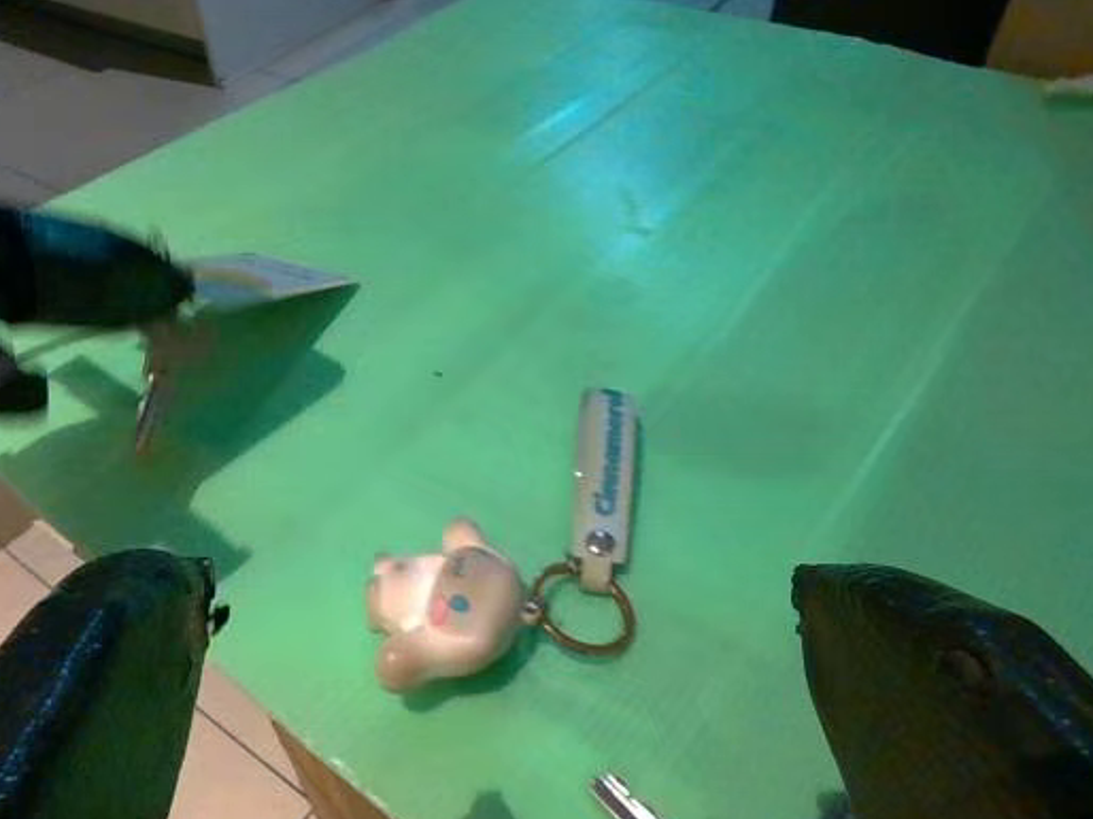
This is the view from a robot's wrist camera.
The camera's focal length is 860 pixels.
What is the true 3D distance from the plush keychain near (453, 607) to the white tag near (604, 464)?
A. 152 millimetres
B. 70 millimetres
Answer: B
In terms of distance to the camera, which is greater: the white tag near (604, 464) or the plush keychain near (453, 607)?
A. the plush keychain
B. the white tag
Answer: B
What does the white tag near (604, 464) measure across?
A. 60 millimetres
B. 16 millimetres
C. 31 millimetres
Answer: B
